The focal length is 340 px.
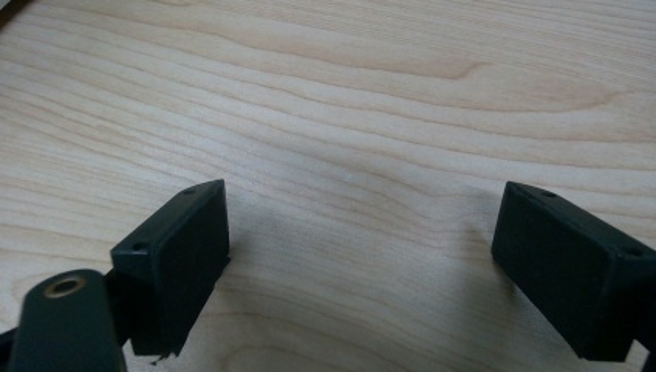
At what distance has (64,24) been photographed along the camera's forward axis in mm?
151

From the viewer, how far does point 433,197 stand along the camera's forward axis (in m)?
0.11

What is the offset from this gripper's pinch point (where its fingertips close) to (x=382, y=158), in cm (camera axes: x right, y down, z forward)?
(1.1, -1.6, 0.5)

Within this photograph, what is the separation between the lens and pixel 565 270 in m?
0.07

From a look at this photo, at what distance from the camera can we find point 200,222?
0.245ft

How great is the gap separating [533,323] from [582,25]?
0.13 meters

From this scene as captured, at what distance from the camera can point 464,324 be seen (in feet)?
0.31

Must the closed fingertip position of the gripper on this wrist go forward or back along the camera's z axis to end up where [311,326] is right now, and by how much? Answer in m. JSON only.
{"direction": "back", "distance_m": 0.019}

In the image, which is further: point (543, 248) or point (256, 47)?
point (256, 47)

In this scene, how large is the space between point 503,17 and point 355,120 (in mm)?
89

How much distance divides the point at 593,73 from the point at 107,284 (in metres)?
0.18

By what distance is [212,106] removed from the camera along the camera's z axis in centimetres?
12.9

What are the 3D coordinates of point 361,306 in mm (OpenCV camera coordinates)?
(10, 34, 96)

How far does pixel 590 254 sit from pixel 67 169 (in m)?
0.15

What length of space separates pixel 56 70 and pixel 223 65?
6.9 centimetres

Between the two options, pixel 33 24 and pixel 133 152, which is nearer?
pixel 133 152

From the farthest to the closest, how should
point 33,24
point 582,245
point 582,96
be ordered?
point 33,24
point 582,96
point 582,245

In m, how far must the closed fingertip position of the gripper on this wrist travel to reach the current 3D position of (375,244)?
0.01

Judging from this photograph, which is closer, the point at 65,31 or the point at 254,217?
the point at 254,217

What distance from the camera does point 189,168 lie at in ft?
0.38

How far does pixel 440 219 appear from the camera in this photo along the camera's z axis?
0.11m

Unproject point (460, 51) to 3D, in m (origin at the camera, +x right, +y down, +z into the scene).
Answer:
(0.056, -0.056, 0.141)

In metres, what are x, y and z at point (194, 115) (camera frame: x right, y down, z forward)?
(-0.050, -0.026, 0.127)

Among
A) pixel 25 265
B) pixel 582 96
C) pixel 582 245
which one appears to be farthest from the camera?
pixel 582 96

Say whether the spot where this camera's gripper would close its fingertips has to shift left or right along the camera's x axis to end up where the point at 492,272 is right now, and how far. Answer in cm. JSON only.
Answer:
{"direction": "right", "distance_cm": 4.0}

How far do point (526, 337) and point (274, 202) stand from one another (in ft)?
0.27

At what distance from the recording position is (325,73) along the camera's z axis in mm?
136
